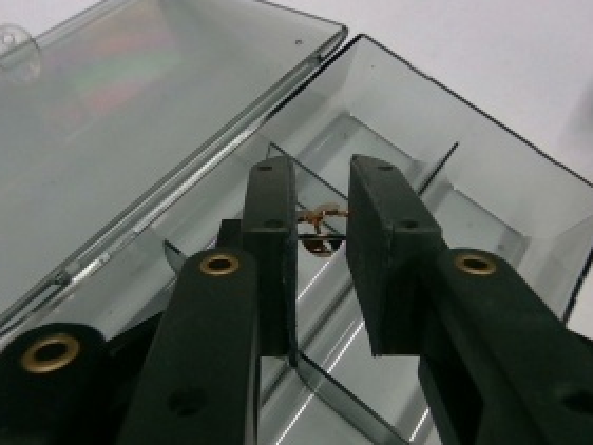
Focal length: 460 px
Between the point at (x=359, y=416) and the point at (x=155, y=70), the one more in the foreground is the point at (x=359, y=416).
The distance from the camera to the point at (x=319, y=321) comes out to 180 millimeters.
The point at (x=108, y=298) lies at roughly 170 millimeters from the camera.
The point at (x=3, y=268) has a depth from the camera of 168 millimeters.
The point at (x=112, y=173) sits 195 millimeters from the camera.
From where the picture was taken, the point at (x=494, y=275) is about 73 millimeters away.
